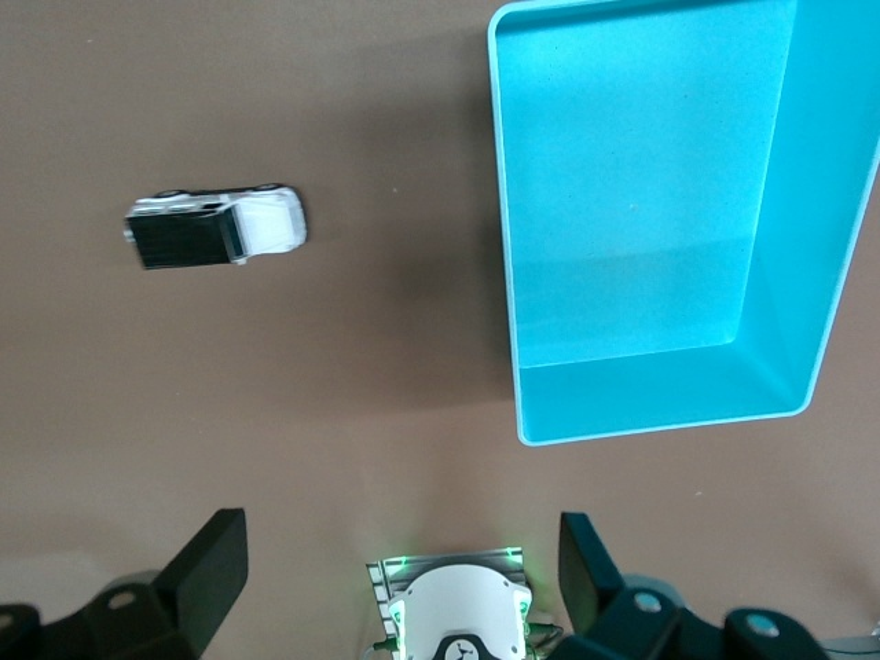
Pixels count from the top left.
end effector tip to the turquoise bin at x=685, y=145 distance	38.9 cm
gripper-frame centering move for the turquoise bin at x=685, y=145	20.6 cm right; 17.8 cm up
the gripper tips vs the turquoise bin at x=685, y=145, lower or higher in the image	lower
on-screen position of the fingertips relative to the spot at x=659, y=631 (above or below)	above
